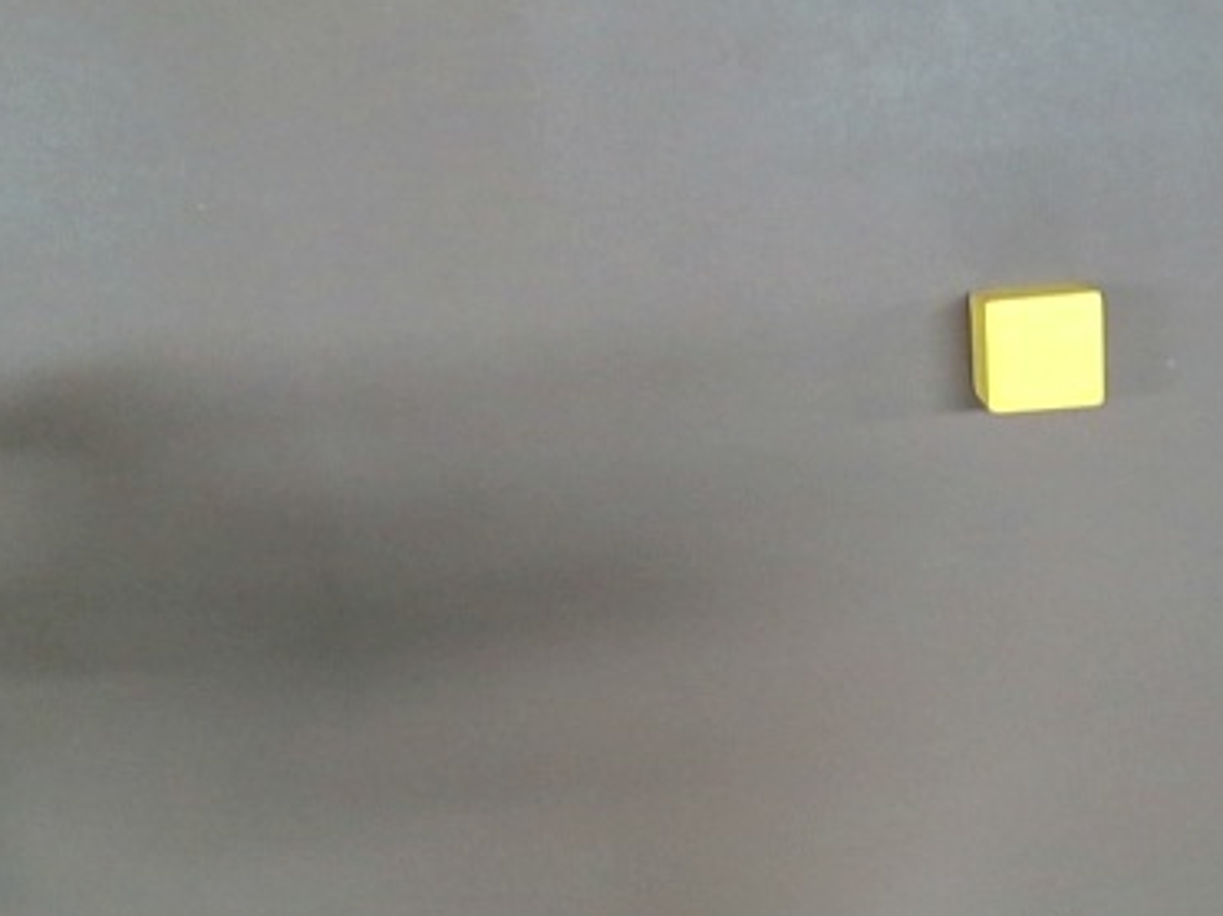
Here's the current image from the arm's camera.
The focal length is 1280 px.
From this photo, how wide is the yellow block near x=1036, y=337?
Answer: about 5.5 centimeters
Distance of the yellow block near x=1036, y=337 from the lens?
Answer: about 55.0 centimeters
